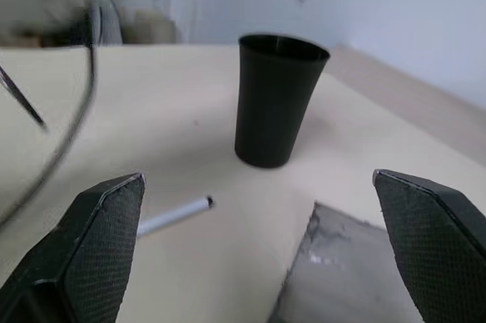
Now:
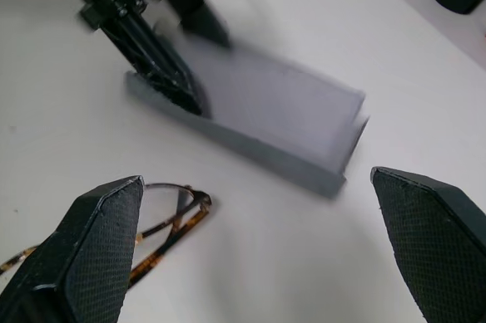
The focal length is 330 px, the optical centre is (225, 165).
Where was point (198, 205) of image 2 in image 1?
out of view
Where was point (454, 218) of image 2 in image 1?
on the gripper
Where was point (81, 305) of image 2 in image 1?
on the gripper
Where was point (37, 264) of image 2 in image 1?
on the gripper
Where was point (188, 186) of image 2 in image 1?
out of view
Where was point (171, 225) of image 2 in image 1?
out of view
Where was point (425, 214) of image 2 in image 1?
on the gripper
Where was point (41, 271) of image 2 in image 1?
on the gripper
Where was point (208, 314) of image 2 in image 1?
out of view
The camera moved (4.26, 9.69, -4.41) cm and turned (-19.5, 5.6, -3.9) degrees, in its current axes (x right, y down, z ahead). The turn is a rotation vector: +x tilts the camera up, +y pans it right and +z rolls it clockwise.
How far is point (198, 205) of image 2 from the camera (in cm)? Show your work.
Match in image 1: out of view, so can't triangulate
Estimated depth ≈ 19.9 cm
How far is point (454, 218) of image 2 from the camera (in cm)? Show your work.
Match in image 1: it moves with the camera, so can't triangulate
Estimated depth ≈ 6.6 cm
